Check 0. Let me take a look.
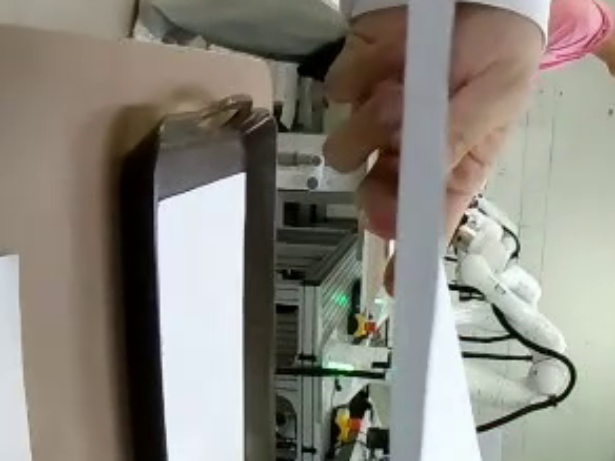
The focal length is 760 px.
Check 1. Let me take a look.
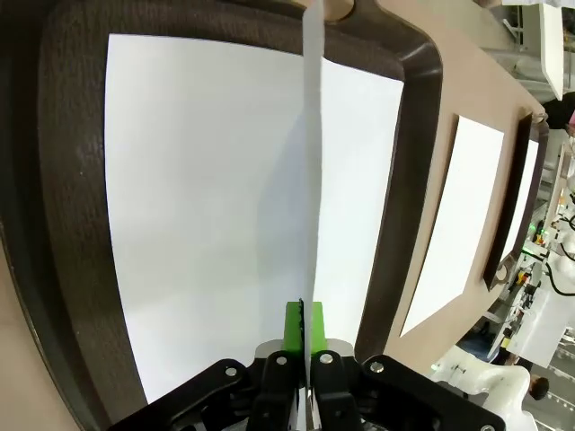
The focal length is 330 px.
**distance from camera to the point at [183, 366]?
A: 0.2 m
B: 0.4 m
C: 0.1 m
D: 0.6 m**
A

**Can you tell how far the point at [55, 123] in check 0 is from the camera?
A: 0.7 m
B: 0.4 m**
B

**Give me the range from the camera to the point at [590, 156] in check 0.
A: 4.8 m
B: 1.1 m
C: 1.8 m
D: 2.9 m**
A

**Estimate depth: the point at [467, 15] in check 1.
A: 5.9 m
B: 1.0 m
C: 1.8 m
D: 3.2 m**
C

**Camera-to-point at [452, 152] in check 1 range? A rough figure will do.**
0.3 m

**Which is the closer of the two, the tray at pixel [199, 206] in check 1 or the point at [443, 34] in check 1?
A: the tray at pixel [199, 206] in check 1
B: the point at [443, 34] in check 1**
A

